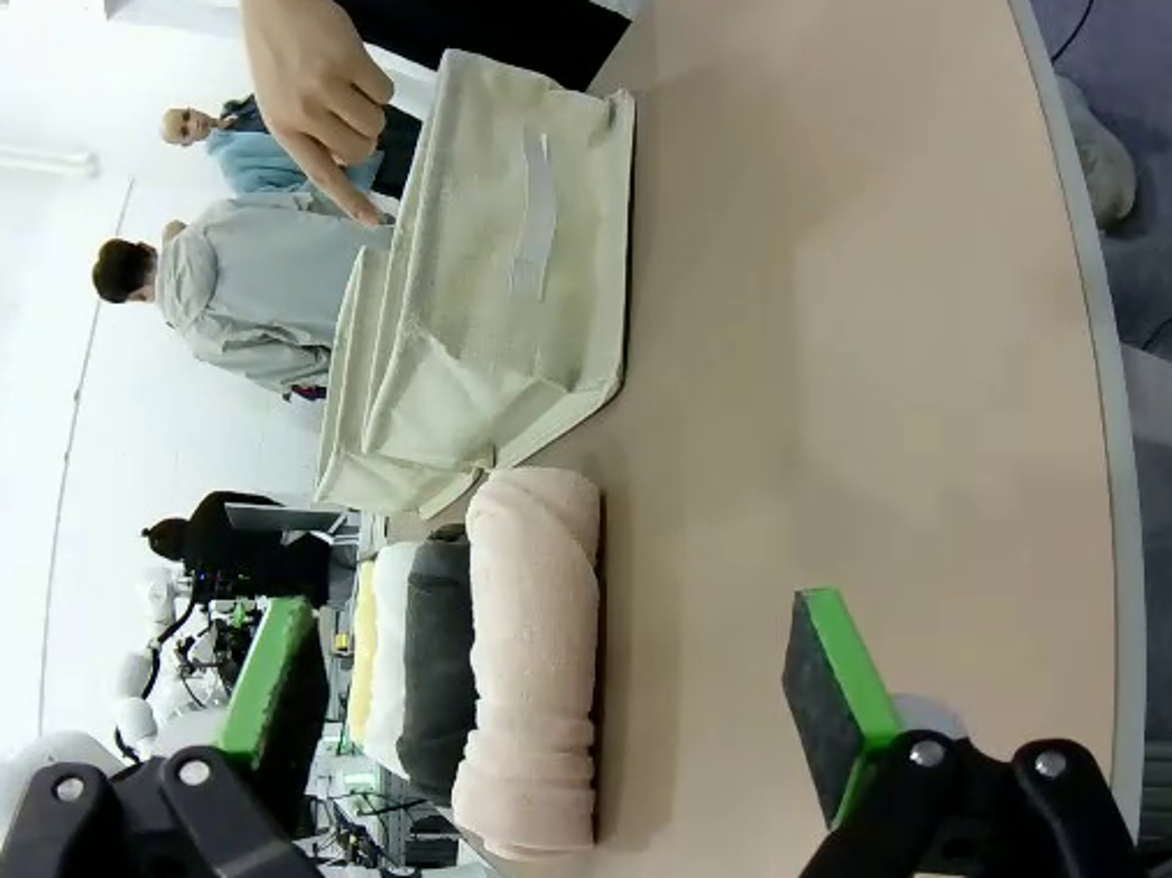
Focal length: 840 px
the pink towel real width (cm) ... 7
